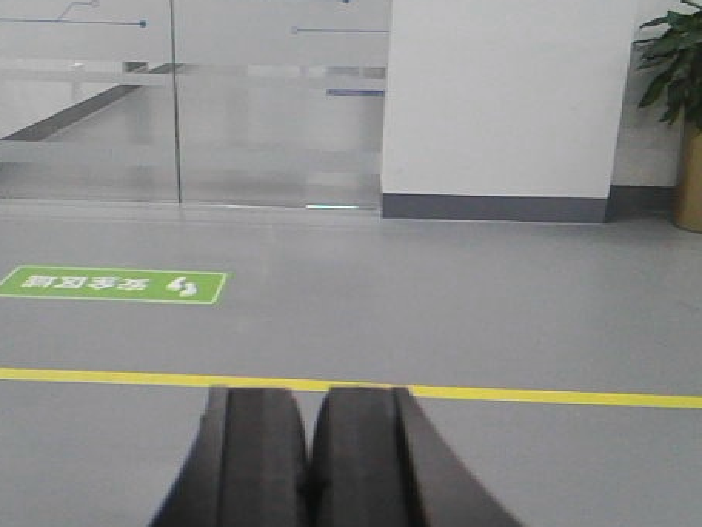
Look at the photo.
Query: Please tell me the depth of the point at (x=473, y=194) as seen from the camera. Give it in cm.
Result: 341.2 cm
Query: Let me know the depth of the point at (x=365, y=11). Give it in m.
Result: 3.166 m
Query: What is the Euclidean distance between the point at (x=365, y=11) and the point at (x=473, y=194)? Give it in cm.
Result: 92.7 cm
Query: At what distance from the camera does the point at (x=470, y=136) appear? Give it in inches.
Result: 131.0 in
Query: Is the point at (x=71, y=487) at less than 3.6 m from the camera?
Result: yep
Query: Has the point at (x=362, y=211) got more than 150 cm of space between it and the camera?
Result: yep
